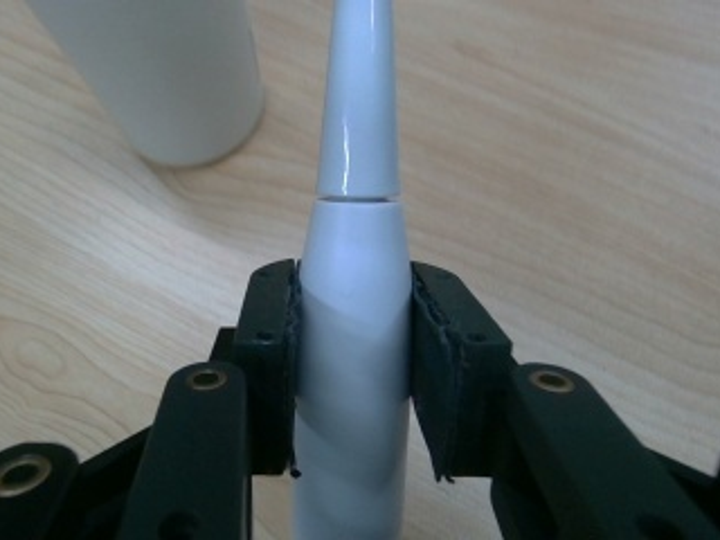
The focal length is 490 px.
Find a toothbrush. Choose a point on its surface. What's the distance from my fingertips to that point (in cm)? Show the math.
Where the fingertips would meet: pixel (348, 298), depth ≈ 11.2 cm
Toothbrush: pixel (352, 419), depth ≈ 9.1 cm
Ahead = object depth - fingertip depth = 9.1 - 11.2 = -2.1 cm
Right of the fingertips ≈ -0.1 cm
Down from the fingertips ≈ 2.1 cm
Total distance = √(ahead² + right² + down²) = √((-2.1)² + (-0.1)² + 2.1²) = 3.0 cm
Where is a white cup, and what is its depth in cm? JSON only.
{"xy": [163, 57], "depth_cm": 16.5}
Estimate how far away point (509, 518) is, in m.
0.069
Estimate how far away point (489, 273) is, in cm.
19.7
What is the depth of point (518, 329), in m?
0.187
